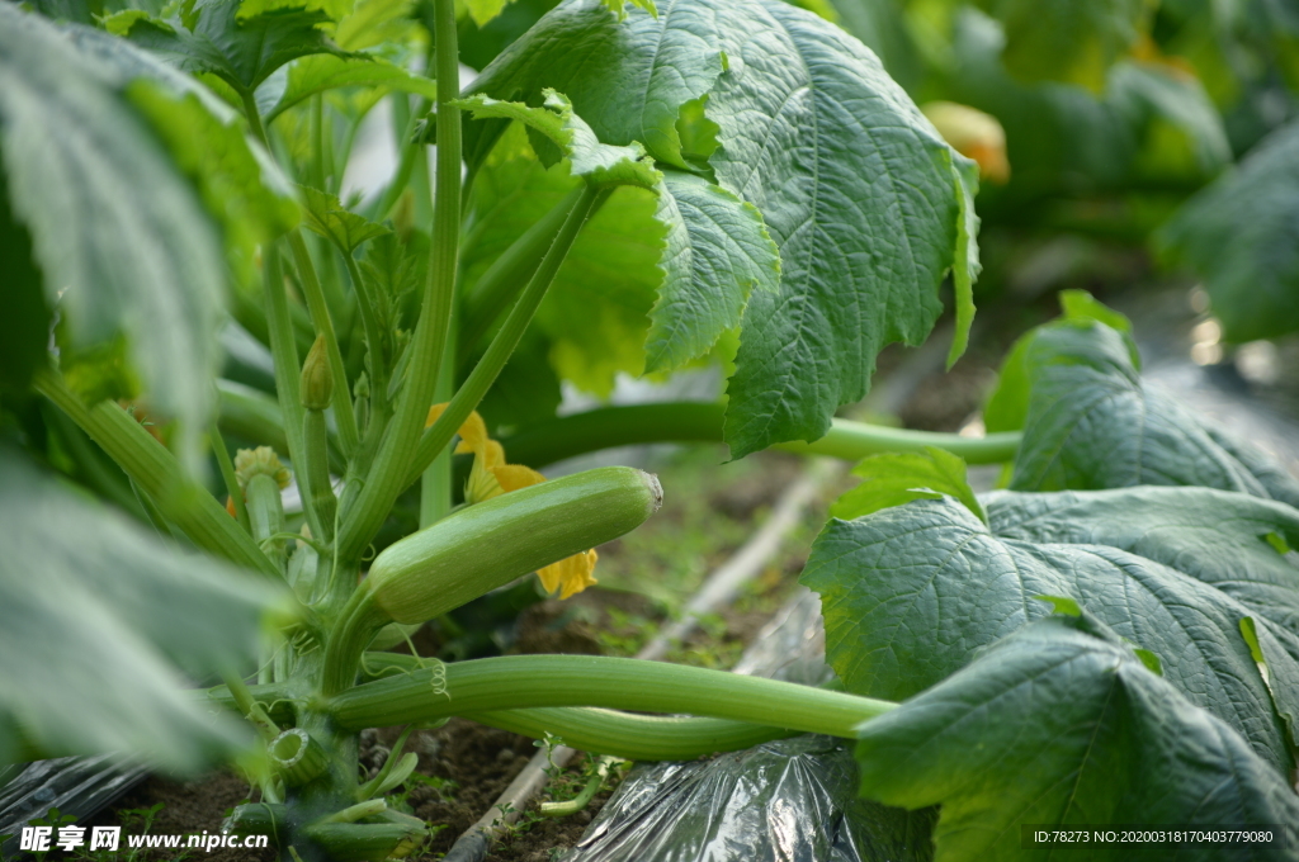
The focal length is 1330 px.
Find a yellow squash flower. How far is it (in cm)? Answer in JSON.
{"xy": [505, 482], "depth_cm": 79.6}
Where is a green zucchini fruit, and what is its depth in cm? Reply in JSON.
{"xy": [508, 540], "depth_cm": 69.7}
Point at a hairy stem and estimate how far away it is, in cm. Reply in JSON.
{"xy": [599, 691], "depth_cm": 70.4}
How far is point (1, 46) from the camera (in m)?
0.48
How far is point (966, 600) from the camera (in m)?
0.73
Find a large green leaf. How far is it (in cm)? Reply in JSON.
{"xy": [690, 223], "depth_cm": 67.0}
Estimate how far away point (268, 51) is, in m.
0.72
